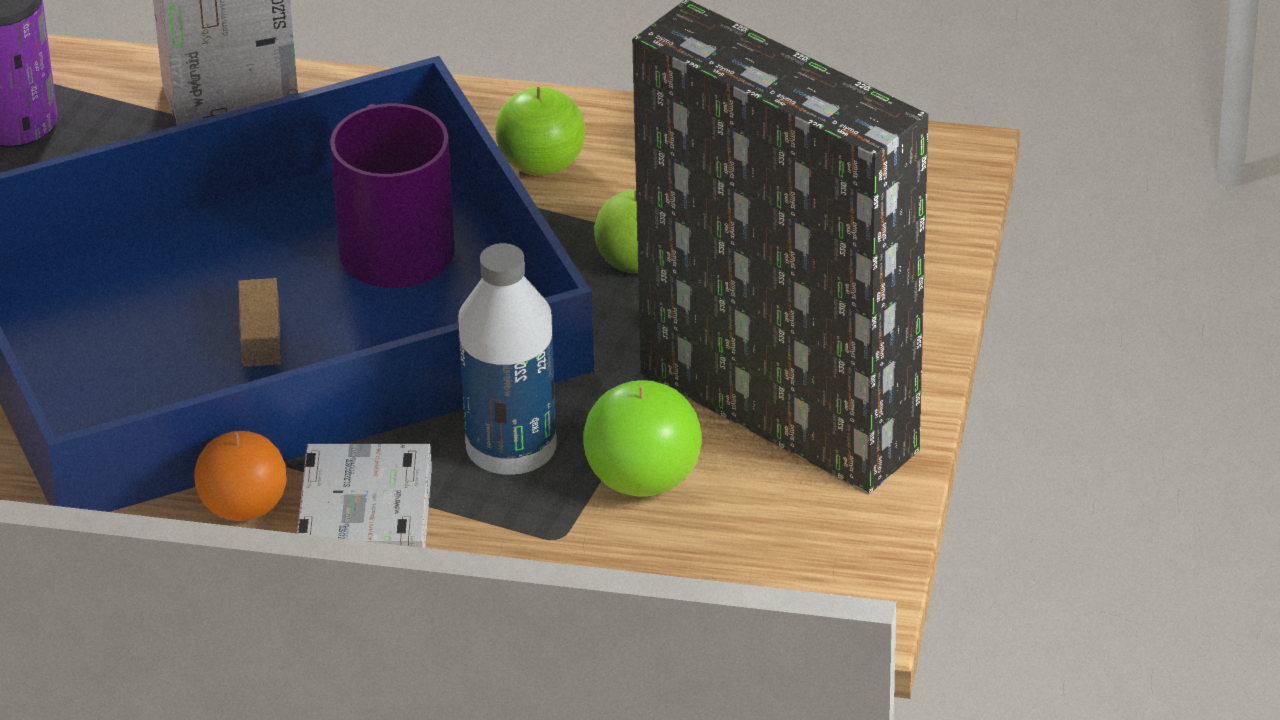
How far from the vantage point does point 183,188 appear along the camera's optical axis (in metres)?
3.548

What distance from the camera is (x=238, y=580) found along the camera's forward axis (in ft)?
9.771

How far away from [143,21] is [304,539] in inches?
85.48

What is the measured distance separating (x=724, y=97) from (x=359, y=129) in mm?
396

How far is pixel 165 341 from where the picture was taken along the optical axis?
344.4 cm

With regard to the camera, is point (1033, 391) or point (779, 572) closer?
point (779, 572)

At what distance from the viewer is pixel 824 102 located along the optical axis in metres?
3.157

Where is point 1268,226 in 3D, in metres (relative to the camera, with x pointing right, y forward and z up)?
(0.628, 4.768, 0.133)

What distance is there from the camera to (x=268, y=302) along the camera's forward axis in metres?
3.433

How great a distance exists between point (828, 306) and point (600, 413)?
0.586 feet

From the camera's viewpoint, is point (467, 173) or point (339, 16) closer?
point (467, 173)

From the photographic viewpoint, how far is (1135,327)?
4.655m

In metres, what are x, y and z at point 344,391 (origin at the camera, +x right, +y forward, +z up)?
(-0.206, 3.330, -0.022)

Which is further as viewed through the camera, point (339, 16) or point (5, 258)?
point (339, 16)

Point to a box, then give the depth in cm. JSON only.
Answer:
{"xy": [259, 322], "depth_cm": 341.6}

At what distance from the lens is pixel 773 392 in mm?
3320

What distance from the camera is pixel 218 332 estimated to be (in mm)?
3450

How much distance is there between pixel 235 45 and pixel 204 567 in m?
0.722

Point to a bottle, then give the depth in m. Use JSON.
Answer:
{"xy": [507, 367], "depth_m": 3.268}
